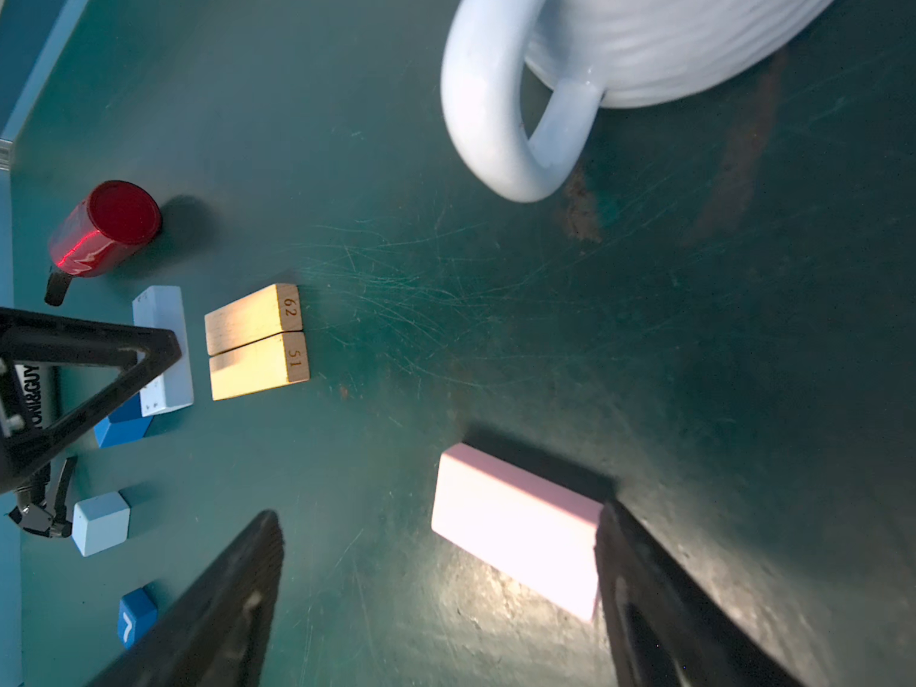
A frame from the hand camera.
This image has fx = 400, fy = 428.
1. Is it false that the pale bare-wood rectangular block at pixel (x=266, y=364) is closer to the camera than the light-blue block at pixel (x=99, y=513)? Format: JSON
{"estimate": "no"}
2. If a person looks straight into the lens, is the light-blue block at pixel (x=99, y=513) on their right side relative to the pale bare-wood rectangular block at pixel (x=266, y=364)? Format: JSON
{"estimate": "yes"}
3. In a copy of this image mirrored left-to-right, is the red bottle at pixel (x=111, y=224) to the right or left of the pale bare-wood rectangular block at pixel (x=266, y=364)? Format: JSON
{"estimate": "right"}
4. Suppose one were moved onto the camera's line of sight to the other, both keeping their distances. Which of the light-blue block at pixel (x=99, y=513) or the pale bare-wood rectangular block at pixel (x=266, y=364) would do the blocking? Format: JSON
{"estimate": "the pale bare-wood rectangular block"}
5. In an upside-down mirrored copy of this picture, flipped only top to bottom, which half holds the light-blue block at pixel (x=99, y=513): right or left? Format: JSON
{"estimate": "left"}
